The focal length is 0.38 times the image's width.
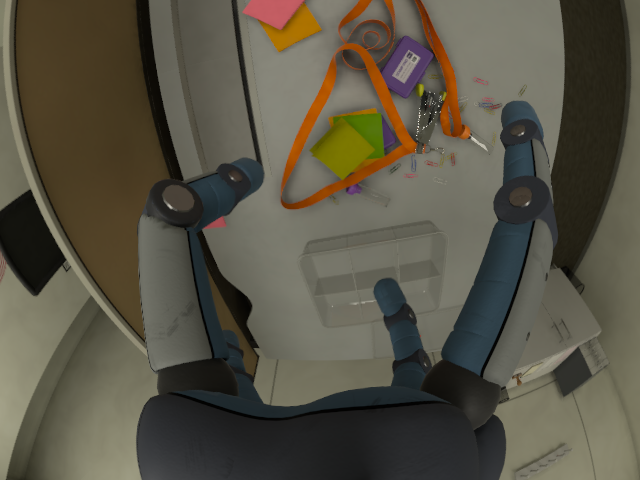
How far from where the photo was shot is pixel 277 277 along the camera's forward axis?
0.578 metres

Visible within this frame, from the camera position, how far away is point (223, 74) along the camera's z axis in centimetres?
31.7

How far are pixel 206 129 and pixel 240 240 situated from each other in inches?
9.75

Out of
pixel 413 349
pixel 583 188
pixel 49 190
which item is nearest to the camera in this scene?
pixel 413 349

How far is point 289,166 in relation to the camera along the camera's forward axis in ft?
1.347

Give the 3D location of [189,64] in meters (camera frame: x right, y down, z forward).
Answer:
(-0.225, -0.303, 0.301)

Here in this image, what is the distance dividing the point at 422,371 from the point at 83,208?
1.390ft

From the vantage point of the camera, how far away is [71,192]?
204mm

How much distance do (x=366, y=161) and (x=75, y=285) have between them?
2.508 meters

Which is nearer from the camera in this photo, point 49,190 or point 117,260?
point 49,190

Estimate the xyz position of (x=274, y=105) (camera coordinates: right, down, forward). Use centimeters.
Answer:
(-7.5, -22.1, 35.4)

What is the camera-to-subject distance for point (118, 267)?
0.297 m

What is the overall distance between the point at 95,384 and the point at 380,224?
275.3 centimetres

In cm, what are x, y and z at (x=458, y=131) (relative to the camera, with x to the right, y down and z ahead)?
(23.8, -18.7, 34.4)

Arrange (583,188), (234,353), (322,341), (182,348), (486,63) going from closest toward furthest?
(182,348), (234,353), (486,63), (322,341), (583,188)

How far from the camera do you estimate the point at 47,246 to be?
2.278ft

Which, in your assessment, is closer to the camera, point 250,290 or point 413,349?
point 413,349

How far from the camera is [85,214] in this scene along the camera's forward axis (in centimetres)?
23.3

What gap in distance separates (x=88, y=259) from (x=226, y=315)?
1.570ft

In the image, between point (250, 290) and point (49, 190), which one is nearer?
point (49, 190)

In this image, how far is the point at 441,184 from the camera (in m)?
0.418

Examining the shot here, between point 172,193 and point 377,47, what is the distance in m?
0.388

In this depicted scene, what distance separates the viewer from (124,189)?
0.313m
